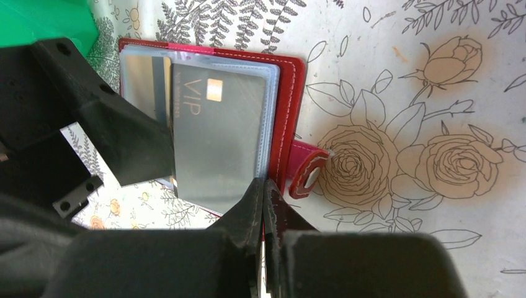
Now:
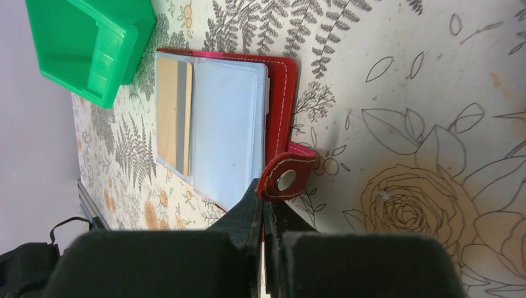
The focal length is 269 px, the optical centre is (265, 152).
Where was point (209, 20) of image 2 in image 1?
[159, 21]
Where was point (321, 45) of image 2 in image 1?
[268, 36]
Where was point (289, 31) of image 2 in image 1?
[239, 27]
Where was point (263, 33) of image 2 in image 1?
[215, 30]
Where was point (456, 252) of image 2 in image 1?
[387, 185]
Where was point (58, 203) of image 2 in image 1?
out of view
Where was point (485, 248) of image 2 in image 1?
[405, 176]
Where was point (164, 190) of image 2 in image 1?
[114, 198]
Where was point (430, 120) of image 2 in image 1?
[358, 86]
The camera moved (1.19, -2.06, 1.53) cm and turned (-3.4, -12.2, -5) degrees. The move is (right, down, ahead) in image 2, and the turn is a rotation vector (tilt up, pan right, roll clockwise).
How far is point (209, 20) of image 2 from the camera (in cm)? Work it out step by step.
In image 1: (159, 21)
Lens distortion: small
Corrected for the turn = (159, 21) rotated by (3.4, 12.2, 5) degrees = (231, 2)
Disparity in x = 231 - 209 = 22 px
Pixels from centre = 231 - 265 = -34 px
Depth = (focal length * move right - pixels from centre * move ahead) / disparity = (269 * 1.19 - (-34) * 1.53) / 22 = (320.11 - (-52.02)) / 22 = 372.13 / 22 = 16.9 cm
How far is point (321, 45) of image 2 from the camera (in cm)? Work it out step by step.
In image 1: (268, 36)
Lens distortion: small
Corrected for the turn = (268, 36) rotated by (3.4, 12.2, 5) degrees = (339, 16)
Disparity in y = 16 - 45 = -29 px
Pixels from centre = 16 - 152 = -136 px
Depth = (focal length * move down - pixels from centre * move ahead) / disparity = (269 * (-2.06) - (-136) * 1.53) / (-29) = (-554.14 - (-208.08)) / (-29) = -346.06 / (-29) = 11.9 cm
